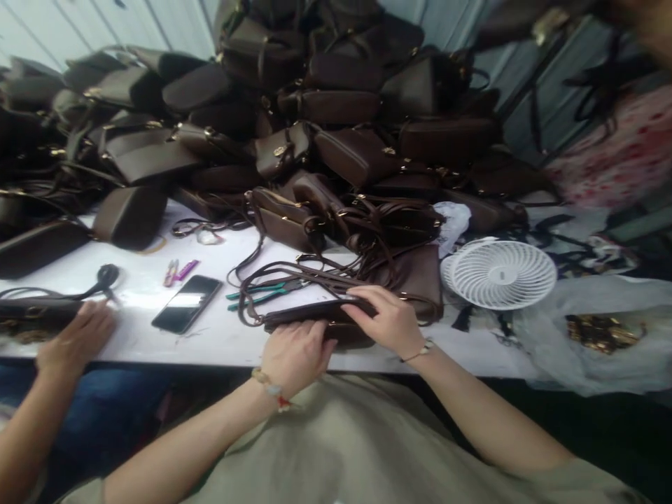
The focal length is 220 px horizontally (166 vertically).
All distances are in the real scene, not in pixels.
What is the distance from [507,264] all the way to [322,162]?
1.712 feet

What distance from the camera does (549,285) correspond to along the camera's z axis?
1.301 ft

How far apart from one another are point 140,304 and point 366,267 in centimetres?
52.4

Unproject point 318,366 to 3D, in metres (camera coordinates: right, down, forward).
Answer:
(-0.025, 0.209, 0.302)

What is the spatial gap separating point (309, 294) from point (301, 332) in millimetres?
192

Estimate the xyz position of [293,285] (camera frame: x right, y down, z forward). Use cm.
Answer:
(-10.0, 10.4, 51.8)

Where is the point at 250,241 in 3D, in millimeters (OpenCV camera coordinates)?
(-243, -39, 618)

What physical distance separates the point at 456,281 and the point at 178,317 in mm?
565

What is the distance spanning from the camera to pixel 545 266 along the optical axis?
396 mm

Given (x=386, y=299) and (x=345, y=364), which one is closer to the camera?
(x=386, y=299)

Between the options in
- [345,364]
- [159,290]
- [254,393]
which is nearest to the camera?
[254,393]

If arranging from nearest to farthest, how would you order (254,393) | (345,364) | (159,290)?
1. (254,393)
2. (345,364)
3. (159,290)

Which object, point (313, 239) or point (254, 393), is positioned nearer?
point (254, 393)

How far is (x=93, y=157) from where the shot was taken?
0.572 metres

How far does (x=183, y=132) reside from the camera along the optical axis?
0.575m

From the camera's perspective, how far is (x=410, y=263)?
0.503m

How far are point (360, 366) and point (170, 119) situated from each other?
1.098 m

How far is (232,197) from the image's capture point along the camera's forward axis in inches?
25.40

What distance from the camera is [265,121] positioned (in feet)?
2.468

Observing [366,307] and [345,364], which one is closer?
[366,307]

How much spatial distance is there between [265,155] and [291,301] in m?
0.525

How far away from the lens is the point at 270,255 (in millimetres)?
582

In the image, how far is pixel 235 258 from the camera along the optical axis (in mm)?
573
